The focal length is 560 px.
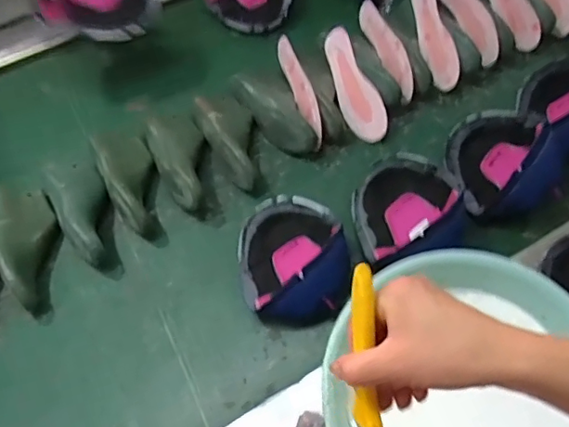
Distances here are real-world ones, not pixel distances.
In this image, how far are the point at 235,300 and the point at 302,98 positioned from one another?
0.34m

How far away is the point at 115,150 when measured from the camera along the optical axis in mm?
919

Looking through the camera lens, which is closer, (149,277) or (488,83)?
(149,277)

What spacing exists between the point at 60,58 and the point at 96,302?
0.48 m

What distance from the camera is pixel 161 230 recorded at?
34.12 inches

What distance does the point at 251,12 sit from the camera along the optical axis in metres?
1.04

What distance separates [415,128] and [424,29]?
0.19m

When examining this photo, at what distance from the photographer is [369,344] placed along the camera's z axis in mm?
363

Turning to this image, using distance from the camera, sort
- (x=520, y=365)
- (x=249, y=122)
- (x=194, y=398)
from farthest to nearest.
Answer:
1. (x=249, y=122)
2. (x=194, y=398)
3. (x=520, y=365)

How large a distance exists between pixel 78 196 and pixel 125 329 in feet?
0.71

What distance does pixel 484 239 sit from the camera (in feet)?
2.62

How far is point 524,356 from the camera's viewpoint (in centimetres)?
32.5

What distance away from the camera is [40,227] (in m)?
0.84

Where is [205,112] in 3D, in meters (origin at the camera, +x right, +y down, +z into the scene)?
(-0.127, -0.163, 0.914)

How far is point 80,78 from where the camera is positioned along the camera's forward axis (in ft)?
3.38

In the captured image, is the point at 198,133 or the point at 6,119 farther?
the point at 6,119

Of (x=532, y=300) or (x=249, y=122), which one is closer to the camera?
(x=532, y=300)

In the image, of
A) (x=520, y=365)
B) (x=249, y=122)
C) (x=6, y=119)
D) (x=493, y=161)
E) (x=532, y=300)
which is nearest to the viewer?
(x=520, y=365)

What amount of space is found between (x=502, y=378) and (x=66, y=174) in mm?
740

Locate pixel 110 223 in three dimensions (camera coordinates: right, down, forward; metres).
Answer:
(-0.263, 0.015, 0.872)

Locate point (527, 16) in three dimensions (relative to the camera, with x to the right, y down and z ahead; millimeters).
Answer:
(423, -343, 943)

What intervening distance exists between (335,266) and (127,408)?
0.33 m

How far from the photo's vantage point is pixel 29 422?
74.7cm
